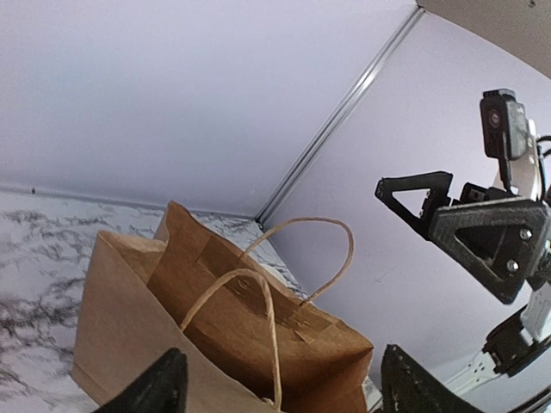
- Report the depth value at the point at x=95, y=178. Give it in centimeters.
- 60.1 centimeters
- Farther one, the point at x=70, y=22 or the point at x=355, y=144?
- the point at x=355, y=144
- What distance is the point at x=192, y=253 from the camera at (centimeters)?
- 29.2 centimeters
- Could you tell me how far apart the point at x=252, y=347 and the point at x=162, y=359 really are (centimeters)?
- 25.8 centimeters
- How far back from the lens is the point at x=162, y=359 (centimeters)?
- 8.2 centimeters
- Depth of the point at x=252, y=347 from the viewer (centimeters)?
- 31.5 centimeters
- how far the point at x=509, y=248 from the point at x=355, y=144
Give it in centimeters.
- 77.3 centimeters
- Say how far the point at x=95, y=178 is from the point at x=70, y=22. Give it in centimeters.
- 36.7 centimeters
